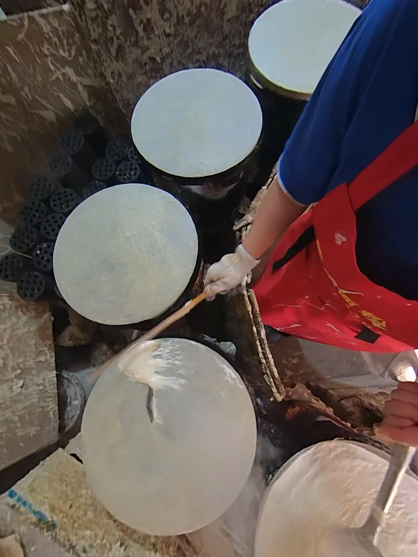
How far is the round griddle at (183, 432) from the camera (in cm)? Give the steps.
Edge pixels: (168, 338), (168, 535)
True size: about 43.2 cm
Size in the image = 535 - 338 = 197 px
Focal length: about 210 px
Depth = focal length * true size / size in the image = 210 * 43.2 / 197 = 46.1 cm
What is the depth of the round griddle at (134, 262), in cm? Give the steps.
Edge pixels: (53, 252), (198, 252)
True size: about 38.6 cm
Size in the image = 198 - 53 = 145 px
Depth = focal length * true size / size in the image = 210 * 38.6 / 145 = 55.9 cm
